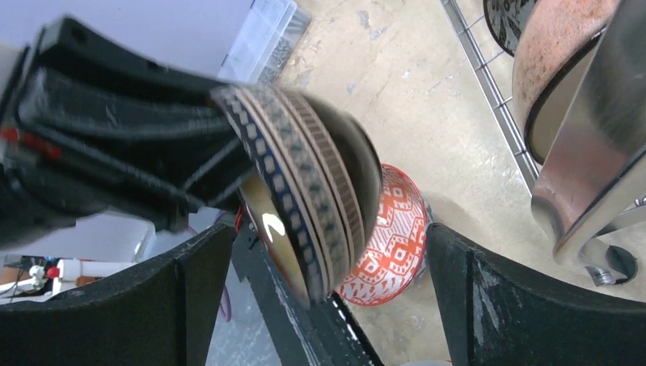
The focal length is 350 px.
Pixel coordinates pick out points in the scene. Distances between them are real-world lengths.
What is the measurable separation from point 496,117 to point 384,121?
0.12 m

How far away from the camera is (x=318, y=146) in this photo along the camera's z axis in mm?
131

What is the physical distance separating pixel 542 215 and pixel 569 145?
0.133 feet

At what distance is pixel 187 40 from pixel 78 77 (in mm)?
586

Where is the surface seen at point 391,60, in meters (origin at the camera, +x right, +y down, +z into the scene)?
(0.077, -0.137, 0.394)

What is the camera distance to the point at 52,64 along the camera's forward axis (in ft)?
0.52

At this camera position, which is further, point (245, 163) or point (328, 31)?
point (328, 31)

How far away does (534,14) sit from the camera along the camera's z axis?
0.13 m

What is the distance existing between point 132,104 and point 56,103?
28mm

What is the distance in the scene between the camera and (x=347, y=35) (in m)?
0.47

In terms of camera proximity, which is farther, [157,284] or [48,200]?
[48,200]

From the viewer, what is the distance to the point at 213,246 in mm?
128

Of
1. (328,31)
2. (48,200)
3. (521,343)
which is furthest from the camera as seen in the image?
(328,31)

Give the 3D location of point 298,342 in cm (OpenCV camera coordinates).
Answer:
(-2.7, 18.1, 39.3)

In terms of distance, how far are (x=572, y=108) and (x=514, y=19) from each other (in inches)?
5.58

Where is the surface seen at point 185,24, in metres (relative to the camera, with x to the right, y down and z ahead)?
(-0.257, -0.295, 0.668)

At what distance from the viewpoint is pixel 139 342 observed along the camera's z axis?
3.12 inches

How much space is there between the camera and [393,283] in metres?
0.30

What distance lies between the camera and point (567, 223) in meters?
0.09

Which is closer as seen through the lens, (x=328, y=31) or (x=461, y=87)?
(x=461, y=87)

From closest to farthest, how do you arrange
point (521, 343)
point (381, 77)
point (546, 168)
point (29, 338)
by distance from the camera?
point (29, 338) < point (521, 343) < point (546, 168) < point (381, 77)

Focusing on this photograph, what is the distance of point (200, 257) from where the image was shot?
0.12 m
